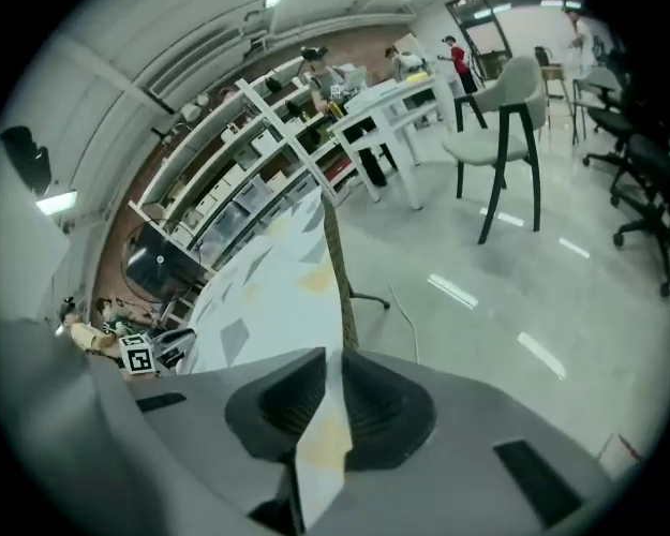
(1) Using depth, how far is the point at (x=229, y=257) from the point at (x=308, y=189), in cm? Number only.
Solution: 142.6
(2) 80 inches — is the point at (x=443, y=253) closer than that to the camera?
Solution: yes
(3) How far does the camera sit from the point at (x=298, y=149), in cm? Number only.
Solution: 176.7
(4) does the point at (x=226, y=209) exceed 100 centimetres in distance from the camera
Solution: yes
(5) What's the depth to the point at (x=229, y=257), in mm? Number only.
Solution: 2000
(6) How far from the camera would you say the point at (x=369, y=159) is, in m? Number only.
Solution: 1.496
